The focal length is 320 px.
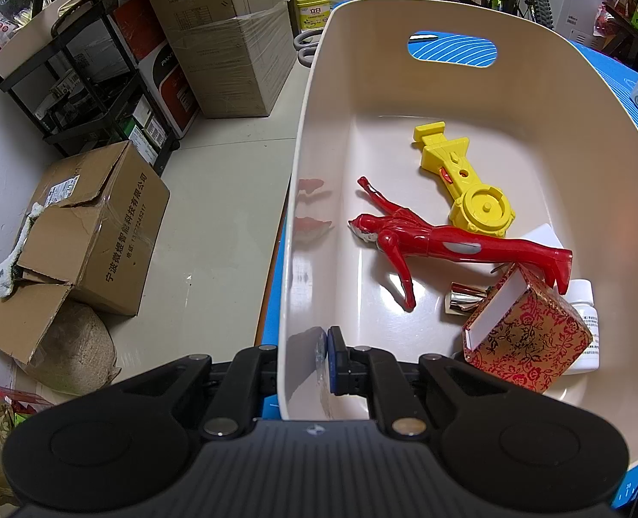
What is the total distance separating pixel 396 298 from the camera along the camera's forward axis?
0.20 m

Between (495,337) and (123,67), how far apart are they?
3.232 feet

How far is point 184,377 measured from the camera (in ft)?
0.24

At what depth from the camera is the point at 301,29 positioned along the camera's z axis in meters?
1.10

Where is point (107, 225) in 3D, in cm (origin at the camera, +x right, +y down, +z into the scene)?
(-46.7, -7.3, 59.0)

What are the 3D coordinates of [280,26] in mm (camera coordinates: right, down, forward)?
(-125, -759, 835)

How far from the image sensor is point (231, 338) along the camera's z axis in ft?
2.18

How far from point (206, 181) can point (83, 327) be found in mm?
525

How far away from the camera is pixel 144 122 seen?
76.8cm

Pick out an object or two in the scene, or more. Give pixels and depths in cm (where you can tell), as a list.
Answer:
- white card [539, 236]
- blue mat [617, 75]
- torn cardboard box [97, 230]: 56.0 cm
- cream bin [359, 84]: 24.2 cm
- yellow toy launcher [466, 183]: 21.1 cm
- white pill bottle [587, 318]

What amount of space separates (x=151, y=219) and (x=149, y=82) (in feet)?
1.34

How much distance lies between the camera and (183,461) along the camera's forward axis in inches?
1.76

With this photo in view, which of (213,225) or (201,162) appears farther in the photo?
(201,162)

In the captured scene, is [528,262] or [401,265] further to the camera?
[401,265]

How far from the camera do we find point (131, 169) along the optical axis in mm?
661

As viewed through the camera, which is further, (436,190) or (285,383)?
(436,190)

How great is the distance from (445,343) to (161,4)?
95.1 cm

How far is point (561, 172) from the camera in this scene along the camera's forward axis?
198 millimetres
